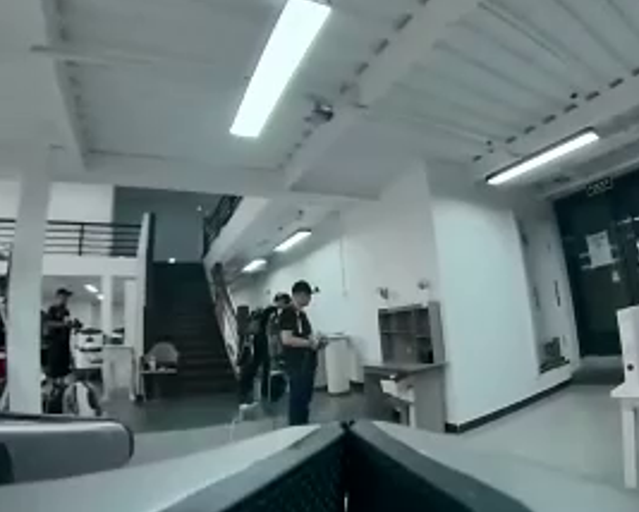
How much depth separates the spot at pixel column 297, row 82 from the spot at pixel column 460, row 293, in cm?
96
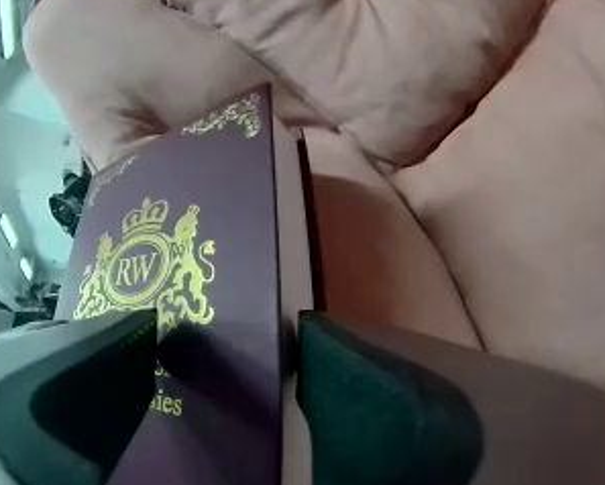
How much depth separates the spot at pixel column 80, row 121 from the spot at pixel column 33, row 102, in cm?
217
